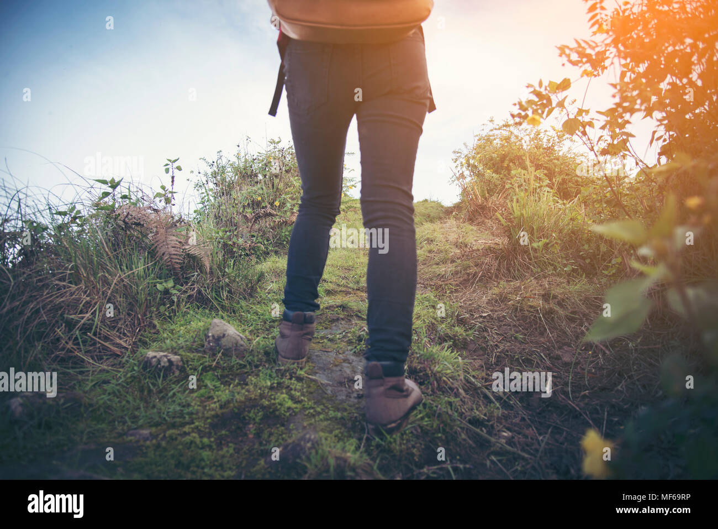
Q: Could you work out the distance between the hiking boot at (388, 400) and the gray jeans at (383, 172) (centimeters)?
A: 56.9 cm.
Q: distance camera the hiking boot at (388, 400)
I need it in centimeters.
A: 113.3 cm.
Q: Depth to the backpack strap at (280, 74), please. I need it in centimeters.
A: 138.1 cm.
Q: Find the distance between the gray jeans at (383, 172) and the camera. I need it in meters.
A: 1.158 m.
